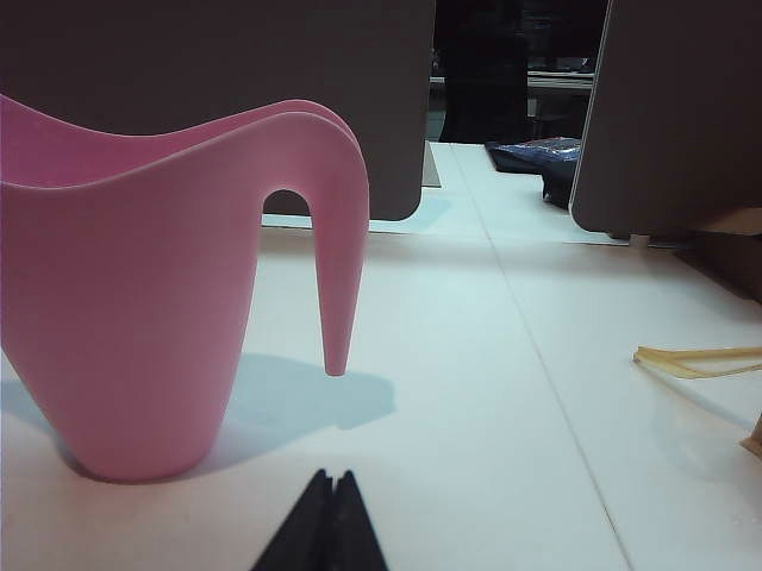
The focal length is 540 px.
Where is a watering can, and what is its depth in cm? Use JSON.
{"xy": [144, 321], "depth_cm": 24.9}
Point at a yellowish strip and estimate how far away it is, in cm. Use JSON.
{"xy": [703, 358], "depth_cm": 48.1}
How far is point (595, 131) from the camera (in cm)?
66.7
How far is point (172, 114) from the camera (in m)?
0.671
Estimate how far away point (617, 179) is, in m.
0.691
